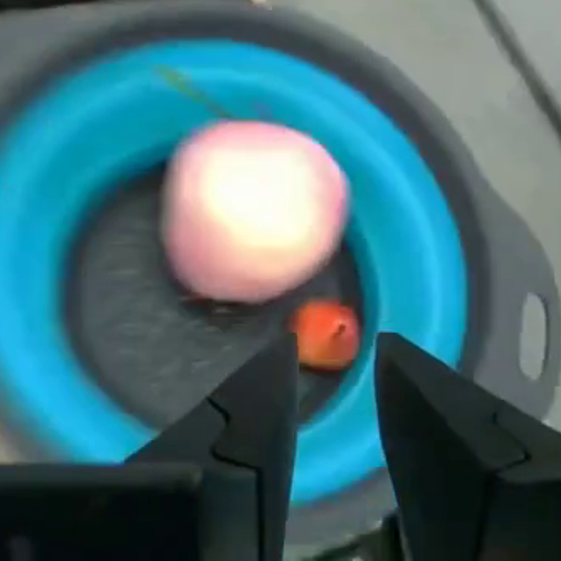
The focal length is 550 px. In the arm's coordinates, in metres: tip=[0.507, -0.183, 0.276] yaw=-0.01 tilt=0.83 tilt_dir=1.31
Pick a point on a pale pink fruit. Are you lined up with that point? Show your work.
Pale pink fruit: at (251, 209)
Spot straight below the gripper: (191, 464)
Error right in the image: about -0.006 m (measured parallel to the ground, though from here the point appears right of the landing spot)
Error up in the image: about 0.074 m
Image right, in the arm's axes = (cos(yaw), sin(yaw)) = (cos(-0.01), sin(-0.01)) = (1.000, -0.010)
Image up, in the arm's axes = (-sin(yaw), cos(yaw)) = (0.010, 1.000)
Move = error right * image right + error up * image up = -0.006 * (1.000, -0.010) + 0.074 * (0.010, 1.000) = (-0.005, 0.074) m
New position = tip + move = (0.507, -0.183) + (-0.005, 0.074) = (0.502, -0.109) m
Length of the move = sqrt((-0.005)^2 + 0.074^2) = 0.074 m
Lined up (within 0.02 m)? 0.074 >= 0.02, so no
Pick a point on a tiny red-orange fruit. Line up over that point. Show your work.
Tiny red-orange fruit: at (325, 335)
Spot straight below the gripper: (191, 464)
Error right in the image: about 0.035 m
Error up in the image: about 0.039 m
Image right, in the arm's axes = (cos(yaw), sin(yaw)) = (cos(-0.01), sin(-0.01)) = (1.000, -0.010)
Image up, in the arm's axes = (-sin(yaw), cos(yaw)) = (0.010, 1.000)
Move = error right * image right + error up * image up = 0.035 * (1.000, -0.010) + 0.039 * (0.010, 1.000) = (0.035, 0.039) m
New position = tip + move = (0.507, -0.183) + (0.035, 0.039) = (0.542, -0.144) m
Length of the move = sqrt(0.035^2 + 0.039^2) = 0.052 m
Lined up already (within 0.02 m)? 0.052 >= 0.02, so no
